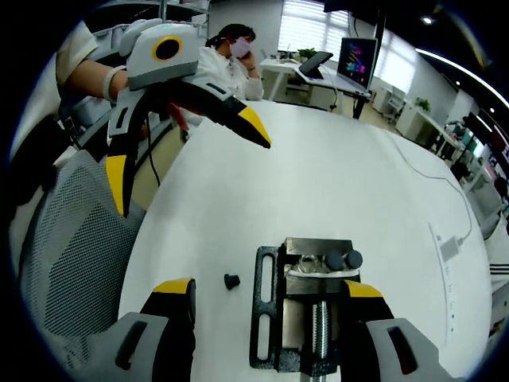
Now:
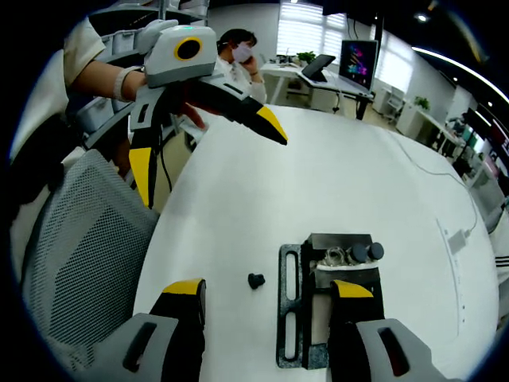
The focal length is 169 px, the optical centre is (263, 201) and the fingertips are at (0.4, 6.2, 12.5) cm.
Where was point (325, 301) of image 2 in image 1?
[297, 306]
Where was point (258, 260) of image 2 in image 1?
[236, 261]
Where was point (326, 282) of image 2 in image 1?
[298, 288]
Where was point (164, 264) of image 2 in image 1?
[148, 262]
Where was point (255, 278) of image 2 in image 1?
[230, 279]
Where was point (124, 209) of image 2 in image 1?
[112, 207]
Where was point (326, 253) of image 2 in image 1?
[300, 259]
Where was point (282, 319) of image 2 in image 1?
[256, 321]
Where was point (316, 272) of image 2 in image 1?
[288, 278]
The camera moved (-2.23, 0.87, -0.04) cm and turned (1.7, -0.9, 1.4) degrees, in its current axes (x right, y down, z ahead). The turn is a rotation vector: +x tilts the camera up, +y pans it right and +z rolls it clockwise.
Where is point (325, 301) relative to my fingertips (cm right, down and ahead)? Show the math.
Same point in image 1: (297, 306)
Lens distortion: too large to triangulate
Depth ≈ 14.0 cm
Right of the camera ≈ 6.3 cm
Down from the camera ≈ 10.0 cm
Offset = (right, down, depth) - fingertips = (6.3, 10.0, 14.0) - (0.4, 6.2, 12.5) = (5.9, 3.8, 1.5) cm
If I closed now, would that point be between the fingertips? no
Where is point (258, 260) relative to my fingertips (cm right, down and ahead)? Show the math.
Same point in image 1: (236, 261)
Lens distortion: too large to triangulate
Depth ≈ 19.3 cm
Right of the camera ≈ -0.5 cm
Down from the camera ≈ 7.0 cm
Offset = (right, down, depth) - fingertips = (-0.5, 7.0, 19.3) - (0.4, 6.2, 12.5) = (-0.9, 0.8, 6.8) cm
If I closed now, would that point be between the fingertips? no
